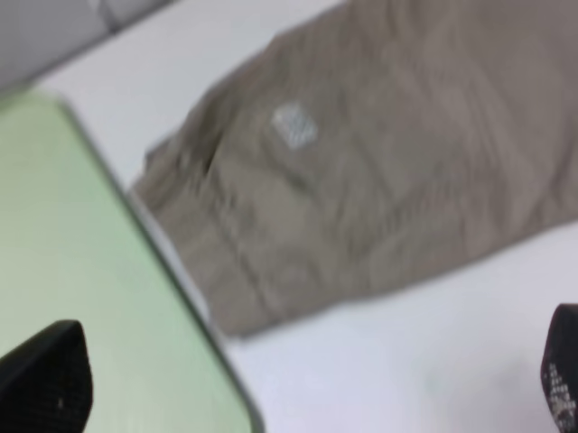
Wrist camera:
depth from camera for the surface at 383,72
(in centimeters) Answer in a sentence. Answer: In this image, the depth of the surface at 383,72 is roughly 43.9 cm.
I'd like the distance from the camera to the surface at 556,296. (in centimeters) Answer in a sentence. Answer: The z-distance from the camera to the surface at 556,296 is 37.8 cm.
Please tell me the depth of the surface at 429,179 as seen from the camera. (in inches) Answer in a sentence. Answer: Looking through the camera, the surface at 429,179 is about 15.5 in away.
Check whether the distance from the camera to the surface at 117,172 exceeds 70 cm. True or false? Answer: false
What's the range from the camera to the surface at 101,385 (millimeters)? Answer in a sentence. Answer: The surface at 101,385 has a depth from the camera of 393 mm.
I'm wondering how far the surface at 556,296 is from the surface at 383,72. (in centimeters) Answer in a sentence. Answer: The distance of the surface at 383,72 from the surface at 556,296 is about 20.9 cm.
